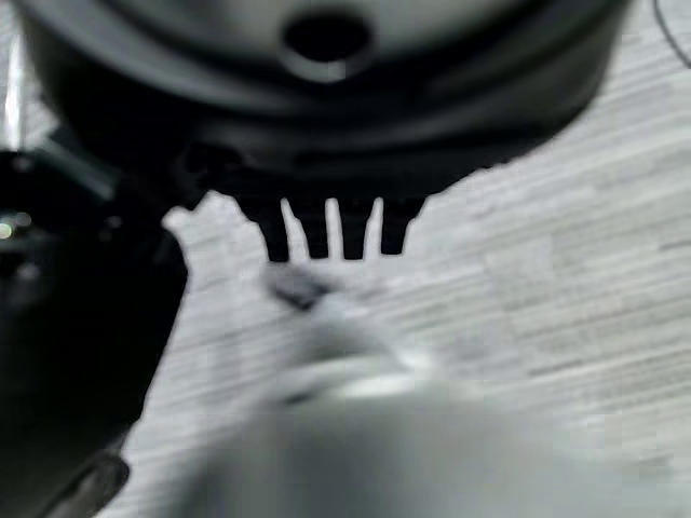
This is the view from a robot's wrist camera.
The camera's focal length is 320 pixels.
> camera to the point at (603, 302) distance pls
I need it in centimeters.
about 53.5 cm
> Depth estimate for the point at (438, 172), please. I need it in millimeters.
about 68 mm
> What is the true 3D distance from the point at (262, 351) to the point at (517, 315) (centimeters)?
about 49.3 cm
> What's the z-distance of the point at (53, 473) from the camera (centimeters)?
about 7.3 cm
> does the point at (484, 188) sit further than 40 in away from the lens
no
